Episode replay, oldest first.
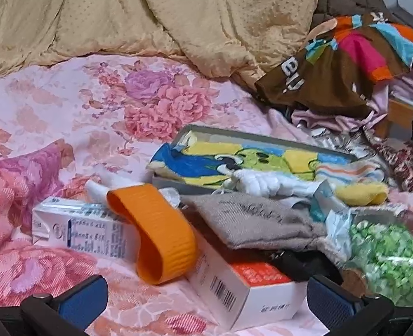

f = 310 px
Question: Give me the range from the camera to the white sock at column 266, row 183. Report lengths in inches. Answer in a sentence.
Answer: It's 13.7 inches away.

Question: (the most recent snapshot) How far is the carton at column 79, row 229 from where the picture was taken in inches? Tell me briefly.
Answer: Close to 10.2 inches.

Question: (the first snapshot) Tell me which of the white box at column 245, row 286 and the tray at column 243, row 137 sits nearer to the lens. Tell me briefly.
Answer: the white box

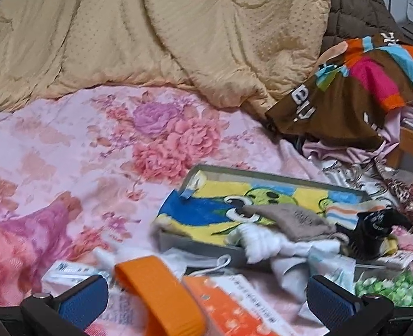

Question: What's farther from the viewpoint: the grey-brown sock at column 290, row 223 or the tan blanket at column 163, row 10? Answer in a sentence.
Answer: The tan blanket is the more distant one.

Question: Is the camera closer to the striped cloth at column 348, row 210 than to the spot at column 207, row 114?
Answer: yes

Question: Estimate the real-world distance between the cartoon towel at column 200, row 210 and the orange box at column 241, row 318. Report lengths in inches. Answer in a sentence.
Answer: That's roughly 10.7 inches.

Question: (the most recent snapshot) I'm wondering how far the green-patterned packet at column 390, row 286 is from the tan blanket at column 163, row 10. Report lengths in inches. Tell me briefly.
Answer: Estimated: 39.4 inches.

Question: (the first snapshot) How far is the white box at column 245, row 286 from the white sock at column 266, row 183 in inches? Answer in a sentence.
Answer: My estimate is 6.5 inches.

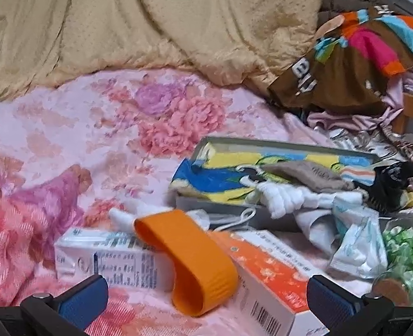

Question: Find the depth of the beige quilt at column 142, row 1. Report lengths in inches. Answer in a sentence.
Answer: It's 36.0 inches away.

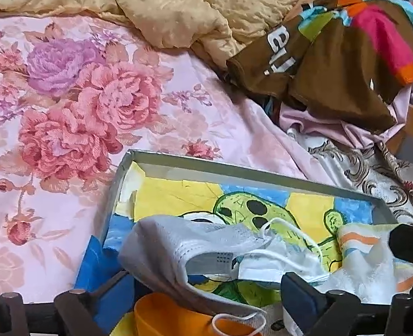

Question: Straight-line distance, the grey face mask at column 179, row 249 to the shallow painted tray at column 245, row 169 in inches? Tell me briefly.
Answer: approx 9.0 inches

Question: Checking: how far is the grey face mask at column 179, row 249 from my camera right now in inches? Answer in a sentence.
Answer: The depth is 5.8 inches.

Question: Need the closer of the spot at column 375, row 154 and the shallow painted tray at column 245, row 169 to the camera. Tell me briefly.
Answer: The shallow painted tray at column 245, row 169, I think.

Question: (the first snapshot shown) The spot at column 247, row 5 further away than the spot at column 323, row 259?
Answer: yes

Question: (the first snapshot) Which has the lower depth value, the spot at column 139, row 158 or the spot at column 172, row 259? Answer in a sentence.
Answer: That would be the spot at column 172, row 259.

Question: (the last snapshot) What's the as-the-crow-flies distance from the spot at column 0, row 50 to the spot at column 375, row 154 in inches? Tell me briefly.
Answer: Best guess: 25.3 inches.

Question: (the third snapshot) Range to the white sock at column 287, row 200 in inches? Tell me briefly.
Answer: Somewhere near 12.9 inches.

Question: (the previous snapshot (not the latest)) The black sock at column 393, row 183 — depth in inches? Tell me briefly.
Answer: About 13.9 inches.

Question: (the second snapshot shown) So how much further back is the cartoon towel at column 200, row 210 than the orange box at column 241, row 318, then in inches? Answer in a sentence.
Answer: My estimate is 10.3 inches.

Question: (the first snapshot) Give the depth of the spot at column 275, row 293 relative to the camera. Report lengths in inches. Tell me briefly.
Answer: 8.5 inches.

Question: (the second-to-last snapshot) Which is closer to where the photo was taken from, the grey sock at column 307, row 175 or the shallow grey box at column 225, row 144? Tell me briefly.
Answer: Should be the grey sock.

